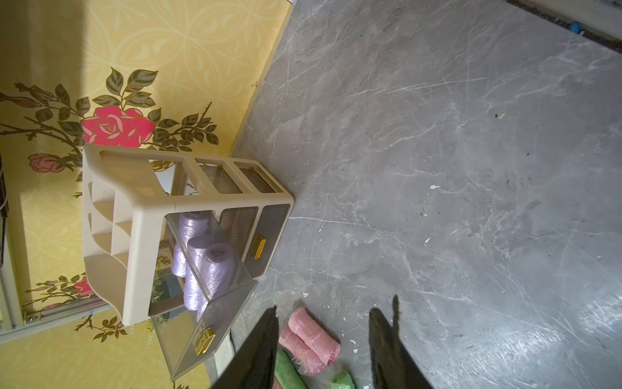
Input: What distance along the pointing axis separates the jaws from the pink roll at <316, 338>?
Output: Moving straight along its axis, the tool tip reaches the level of the pink roll at <316, 338> after 18.1 cm.
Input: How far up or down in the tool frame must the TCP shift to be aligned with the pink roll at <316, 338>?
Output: In the gripper's frame, the vertical correction needed to align with the pink roll at <316, 338> is 29.9 cm down.
